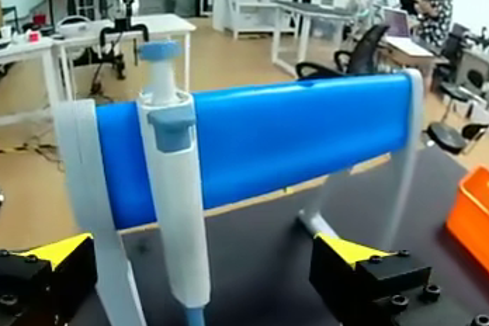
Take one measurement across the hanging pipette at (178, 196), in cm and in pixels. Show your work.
True span ≈ 2.3 cm
Endpoints: (153, 199), (202, 194)
Span in pixels = √((202 − 153)² + (199 − 194)²) = 49 px
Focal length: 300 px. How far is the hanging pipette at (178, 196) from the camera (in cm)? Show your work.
Distance = focal length × true span / span in pixels = 300 × 2.3 / 49 = 14.1 cm
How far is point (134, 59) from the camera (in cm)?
336.0
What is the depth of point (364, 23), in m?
2.408
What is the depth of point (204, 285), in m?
0.153
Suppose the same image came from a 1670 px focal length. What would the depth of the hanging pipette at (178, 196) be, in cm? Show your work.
Distance = focal length × true span / span in pixels = 1670 × 2.3 / 49 = 78.4 cm
